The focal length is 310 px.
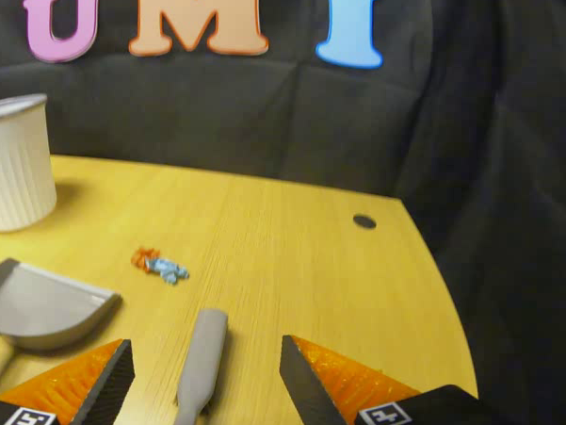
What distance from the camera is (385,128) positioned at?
0.678 m

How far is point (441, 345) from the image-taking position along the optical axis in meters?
0.338

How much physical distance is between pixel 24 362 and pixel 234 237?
35.6 centimetres

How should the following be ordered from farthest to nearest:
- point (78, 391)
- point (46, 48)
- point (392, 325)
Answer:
1. point (46, 48)
2. point (392, 325)
3. point (78, 391)

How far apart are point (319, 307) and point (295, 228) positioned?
194 millimetres

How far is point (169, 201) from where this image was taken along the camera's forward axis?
0.547m

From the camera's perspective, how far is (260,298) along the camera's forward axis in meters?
0.367

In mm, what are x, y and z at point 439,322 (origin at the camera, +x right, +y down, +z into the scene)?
(235, 163, 377)

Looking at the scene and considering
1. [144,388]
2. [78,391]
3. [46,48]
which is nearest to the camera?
[78,391]

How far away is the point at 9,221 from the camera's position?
1.175 ft

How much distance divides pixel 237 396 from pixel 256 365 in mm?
44

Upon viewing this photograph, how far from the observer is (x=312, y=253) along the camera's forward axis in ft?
1.559

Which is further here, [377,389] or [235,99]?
[235,99]

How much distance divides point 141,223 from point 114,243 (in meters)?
0.071

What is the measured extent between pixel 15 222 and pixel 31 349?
28.5 centimetres

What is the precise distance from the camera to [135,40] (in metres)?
0.535

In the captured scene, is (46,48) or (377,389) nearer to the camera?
(377,389)

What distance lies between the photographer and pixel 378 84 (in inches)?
24.47

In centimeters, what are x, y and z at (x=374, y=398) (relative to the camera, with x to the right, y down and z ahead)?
(3.8, 7.0, 8.7)

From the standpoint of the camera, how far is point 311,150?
2.328 feet

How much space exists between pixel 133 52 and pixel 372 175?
641 millimetres

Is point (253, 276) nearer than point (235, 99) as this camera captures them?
Yes

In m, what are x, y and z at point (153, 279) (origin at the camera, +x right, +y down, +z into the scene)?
(-0.160, 0.095, 0.356)
